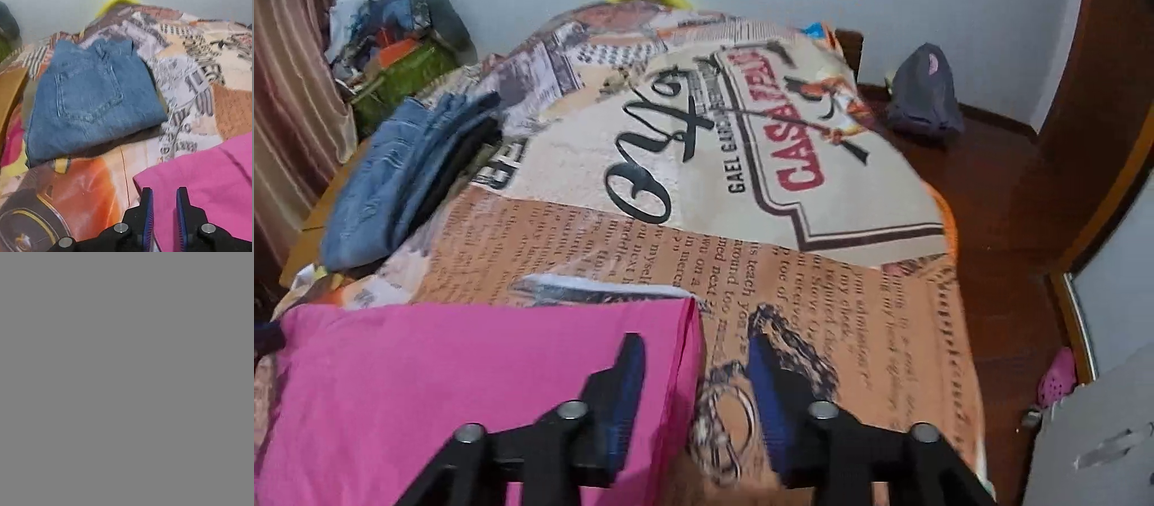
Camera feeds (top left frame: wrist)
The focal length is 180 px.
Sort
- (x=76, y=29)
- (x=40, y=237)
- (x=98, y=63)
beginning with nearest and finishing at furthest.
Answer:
(x=40, y=237) → (x=98, y=63) → (x=76, y=29)

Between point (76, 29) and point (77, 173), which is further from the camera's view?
point (76, 29)

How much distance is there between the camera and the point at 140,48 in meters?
0.492

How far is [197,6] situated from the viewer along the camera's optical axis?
120.4cm

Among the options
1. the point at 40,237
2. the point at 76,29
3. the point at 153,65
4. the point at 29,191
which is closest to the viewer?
the point at 40,237

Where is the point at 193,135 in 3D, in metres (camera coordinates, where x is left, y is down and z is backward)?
(-0.088, 0.011, -0.225)

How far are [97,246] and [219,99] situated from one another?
10.99 inches

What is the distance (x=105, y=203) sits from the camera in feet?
0.675

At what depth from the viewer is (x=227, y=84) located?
0.963 feet

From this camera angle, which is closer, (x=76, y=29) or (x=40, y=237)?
(x=40, y=237)

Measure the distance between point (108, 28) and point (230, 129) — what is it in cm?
52.2

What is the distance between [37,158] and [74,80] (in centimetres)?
14.4

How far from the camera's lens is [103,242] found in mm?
64

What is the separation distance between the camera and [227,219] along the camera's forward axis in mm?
113

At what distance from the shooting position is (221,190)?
0.429 ft

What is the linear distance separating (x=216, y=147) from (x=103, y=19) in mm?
658

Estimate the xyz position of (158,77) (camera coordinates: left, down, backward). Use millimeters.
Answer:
(-76, -121, -430)

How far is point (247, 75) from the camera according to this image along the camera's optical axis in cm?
30.5

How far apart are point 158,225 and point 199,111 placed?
176 millimetres

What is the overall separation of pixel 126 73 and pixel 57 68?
0.141 m

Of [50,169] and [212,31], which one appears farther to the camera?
[212,31]

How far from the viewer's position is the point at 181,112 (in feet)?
0.986

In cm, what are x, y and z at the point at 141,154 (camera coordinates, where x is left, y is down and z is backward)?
(-2.2, 4.0, -25.3)
